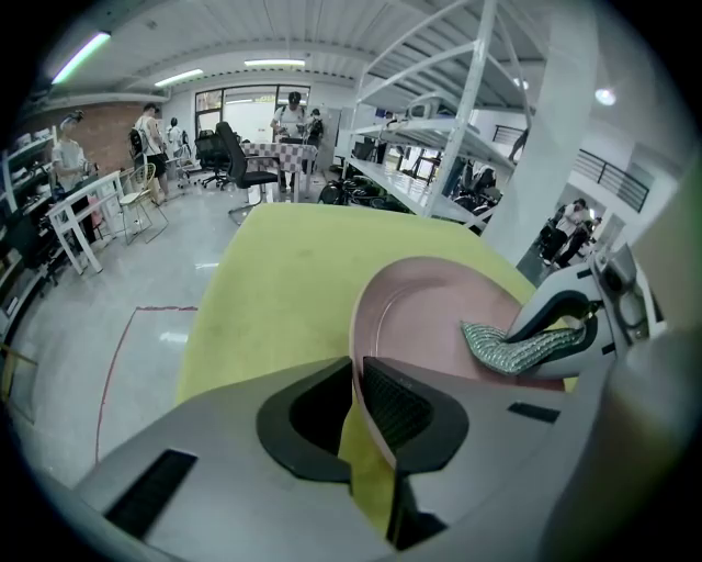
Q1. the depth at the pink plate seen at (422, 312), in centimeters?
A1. About 14.9 cm.

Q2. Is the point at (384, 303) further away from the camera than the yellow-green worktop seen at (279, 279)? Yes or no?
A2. No.

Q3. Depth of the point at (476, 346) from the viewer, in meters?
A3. About 0.142 m.

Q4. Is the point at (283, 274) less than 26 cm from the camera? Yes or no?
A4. Yes.

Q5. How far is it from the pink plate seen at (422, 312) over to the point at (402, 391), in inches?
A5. About 3.6 in.

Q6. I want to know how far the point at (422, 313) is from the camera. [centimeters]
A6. About 14.9 cm.

